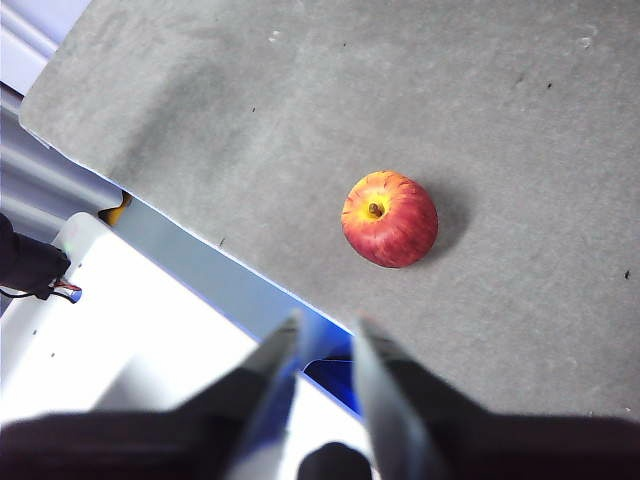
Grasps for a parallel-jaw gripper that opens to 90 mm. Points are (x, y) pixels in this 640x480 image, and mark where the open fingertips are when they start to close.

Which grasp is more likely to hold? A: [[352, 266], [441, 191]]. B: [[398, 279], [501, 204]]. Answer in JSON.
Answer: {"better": "A", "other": "slips"}

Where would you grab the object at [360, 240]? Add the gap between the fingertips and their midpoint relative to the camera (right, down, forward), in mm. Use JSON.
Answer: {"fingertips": [[346, 259], [440, 189]], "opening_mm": 90, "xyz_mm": [50, -10, 348]}

